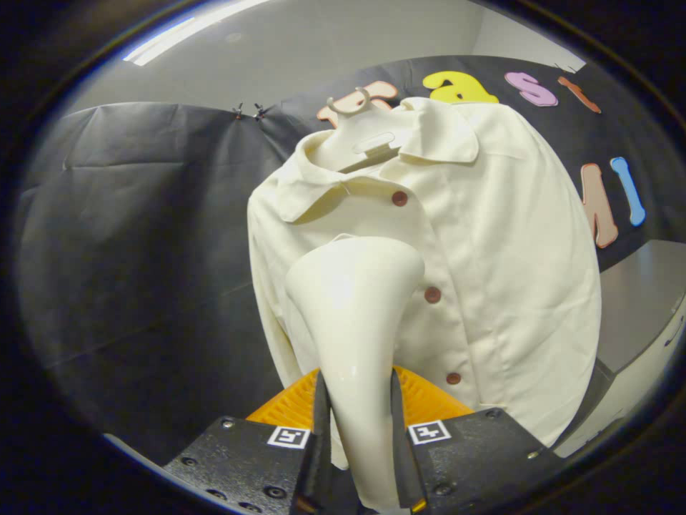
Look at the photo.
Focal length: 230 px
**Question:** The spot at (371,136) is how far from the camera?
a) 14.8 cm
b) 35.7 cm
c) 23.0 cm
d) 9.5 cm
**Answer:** c)

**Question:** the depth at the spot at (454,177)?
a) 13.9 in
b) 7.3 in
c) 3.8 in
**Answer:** b)

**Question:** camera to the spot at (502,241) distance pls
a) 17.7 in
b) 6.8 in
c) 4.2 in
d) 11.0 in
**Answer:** b)

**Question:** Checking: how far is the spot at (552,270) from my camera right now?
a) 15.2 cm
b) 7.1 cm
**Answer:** a)

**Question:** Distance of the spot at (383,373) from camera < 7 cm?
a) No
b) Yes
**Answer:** a)

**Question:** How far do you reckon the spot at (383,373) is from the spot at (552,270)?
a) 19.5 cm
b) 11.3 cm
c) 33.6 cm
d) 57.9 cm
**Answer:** a)

